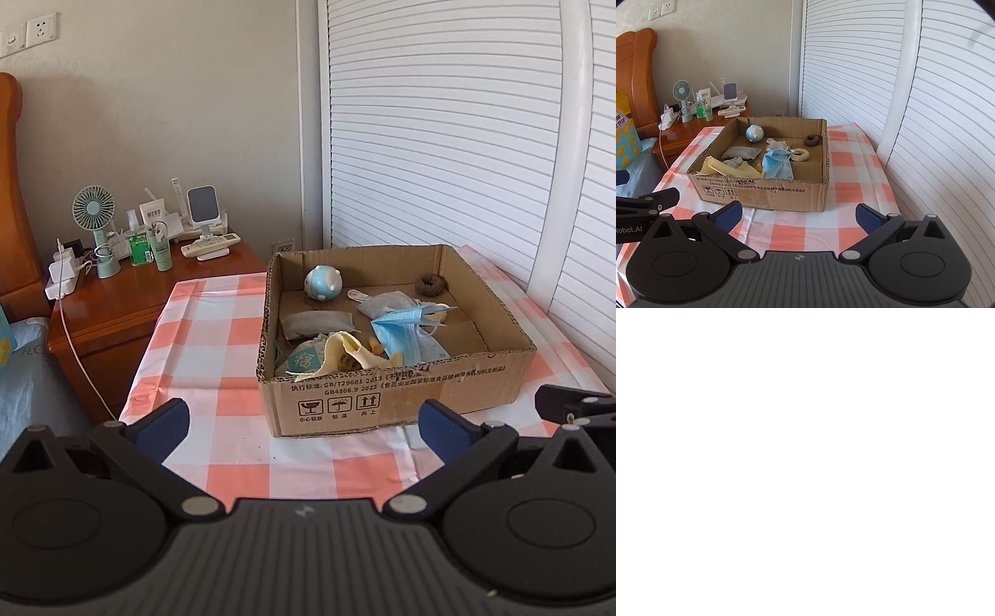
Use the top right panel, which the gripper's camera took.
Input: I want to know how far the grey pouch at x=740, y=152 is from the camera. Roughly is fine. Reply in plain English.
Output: The grey pouch at x=740, y=152 sits 15 in from the camera.
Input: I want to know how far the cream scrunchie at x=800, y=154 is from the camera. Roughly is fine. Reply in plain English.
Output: The cream scrunchie at x=800, y=154 sits 17 in from the camera.
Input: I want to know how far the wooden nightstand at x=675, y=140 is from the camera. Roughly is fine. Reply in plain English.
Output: The wooden nightstand at x=675, y=140 sits 24 in from the camera.
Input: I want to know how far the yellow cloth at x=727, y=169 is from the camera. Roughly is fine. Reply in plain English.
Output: The yellow cloth at x=727, y=169 sits 11 in from the camera.
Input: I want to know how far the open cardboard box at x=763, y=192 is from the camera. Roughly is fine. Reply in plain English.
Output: The open cardboard box at x=763, y=192 sits 11 in from the camera.
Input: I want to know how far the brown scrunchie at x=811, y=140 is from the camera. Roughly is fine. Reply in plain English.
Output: The brown scrunchie at x=811, y=140 sits 18 in from the camera.
